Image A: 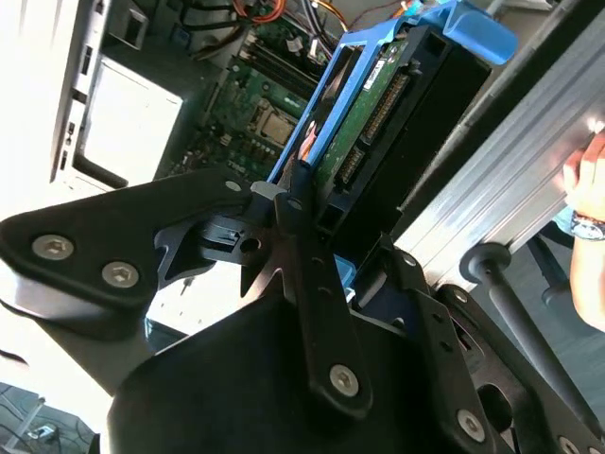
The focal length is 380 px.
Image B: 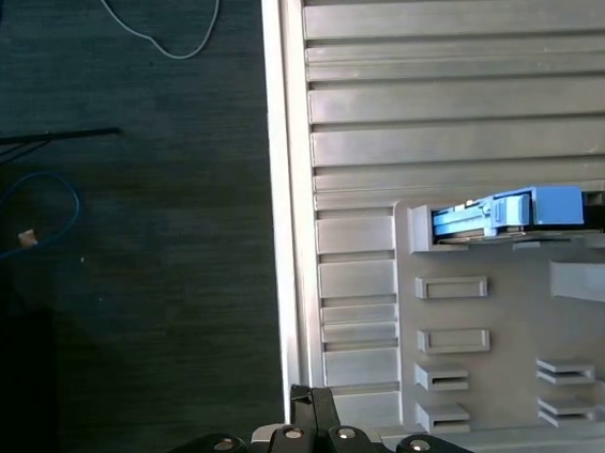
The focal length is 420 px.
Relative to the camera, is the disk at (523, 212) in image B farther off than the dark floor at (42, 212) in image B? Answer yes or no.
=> no
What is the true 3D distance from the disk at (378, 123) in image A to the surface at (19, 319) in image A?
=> 10.2 centimeters
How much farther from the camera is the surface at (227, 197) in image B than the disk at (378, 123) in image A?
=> 111.1 centimeters
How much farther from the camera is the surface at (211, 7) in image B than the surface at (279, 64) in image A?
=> 81.2 centimeters
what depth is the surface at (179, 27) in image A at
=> 45.4 centimeters
